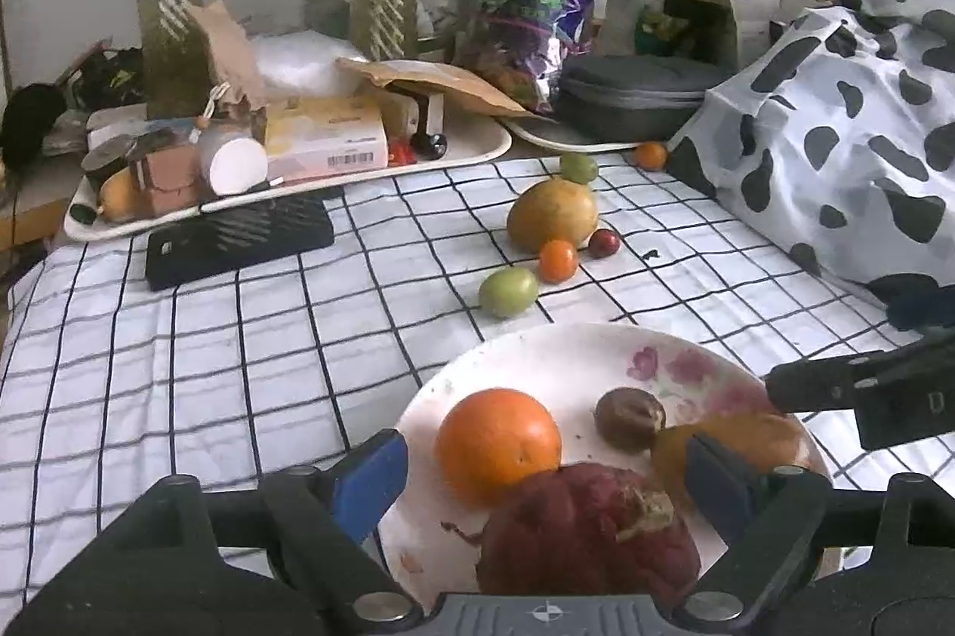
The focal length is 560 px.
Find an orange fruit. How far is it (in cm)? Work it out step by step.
Position in the image: (497, 437)
Edge pixels: (443, 473), (548, 411)
Size in the image = √((548 - 443)² + (473 - 411)²) = 122 px
Real size ≈ 4.9 cm
Depth = focal length · real size / size in the image = 560 · 4.9 / 122 = 22.5 cm
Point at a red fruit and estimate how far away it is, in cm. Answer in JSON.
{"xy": [602, 243], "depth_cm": 39.7}
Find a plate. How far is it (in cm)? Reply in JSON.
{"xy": [565, 366], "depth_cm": 29.2}
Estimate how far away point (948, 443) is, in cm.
29.0
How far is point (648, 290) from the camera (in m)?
0.38
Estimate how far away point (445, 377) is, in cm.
25.8
